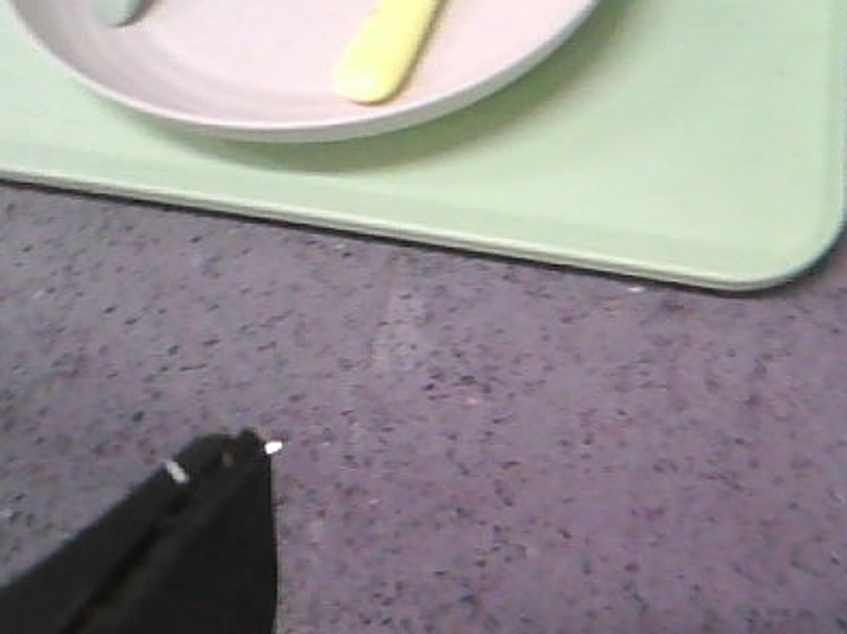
the green tray located at (678, 147) side-to-side offset from the gripper axis	0.040 metres to the right
the fork located at (377, 65) side-to-side offset from the gripper axis	0.059 metres to the left
fingers to the green tray located at (678, 147) forward along the gripper's axis	0.228 metres
